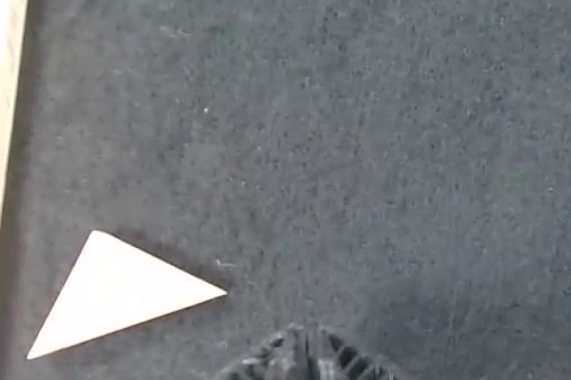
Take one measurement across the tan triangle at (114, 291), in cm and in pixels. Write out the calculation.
Physical span: about 2.5 cm
Edges: (94, 230), (126, 326)
Span in pixels = sqrt((126 - 94)^2 + (326 - 230)^2) = 101 px
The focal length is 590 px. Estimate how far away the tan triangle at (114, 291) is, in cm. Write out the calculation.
Depth = focal length * physical span / span in pixels = 590 * 2.5 / 101 = 14.6 cm
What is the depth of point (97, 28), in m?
0.16
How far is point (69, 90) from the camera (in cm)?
15.8
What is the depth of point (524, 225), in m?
0.17
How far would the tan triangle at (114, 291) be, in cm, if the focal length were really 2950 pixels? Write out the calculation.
Depth = focal length * physical span / span in pixels = 2950 * 2.5 / 101 = 73.0 cm
